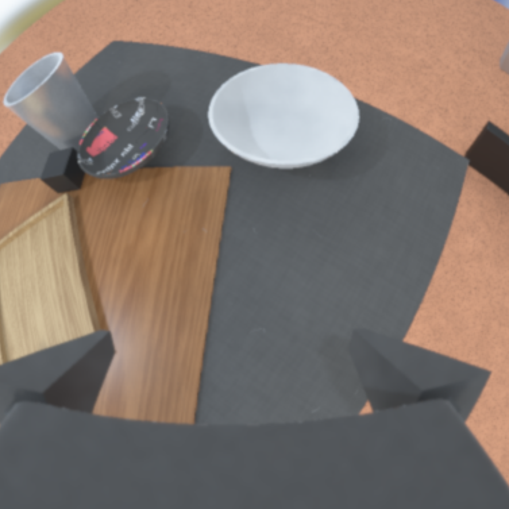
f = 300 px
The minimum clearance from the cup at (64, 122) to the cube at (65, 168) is 23 mm.
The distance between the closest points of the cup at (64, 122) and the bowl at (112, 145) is 19 mm.
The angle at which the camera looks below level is 71 deg.
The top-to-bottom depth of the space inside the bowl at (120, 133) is 19 mm.
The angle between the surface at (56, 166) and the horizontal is 1 deg.
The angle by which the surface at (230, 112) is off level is 50 deg.
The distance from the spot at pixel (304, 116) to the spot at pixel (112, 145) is 180 mm.
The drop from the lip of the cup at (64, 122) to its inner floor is 89 mm.
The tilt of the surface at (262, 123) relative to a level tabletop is 0 deg.
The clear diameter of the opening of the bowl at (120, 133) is 88 mm.
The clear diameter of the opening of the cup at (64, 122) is 66 mm.
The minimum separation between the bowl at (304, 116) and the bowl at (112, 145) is 37 mm.
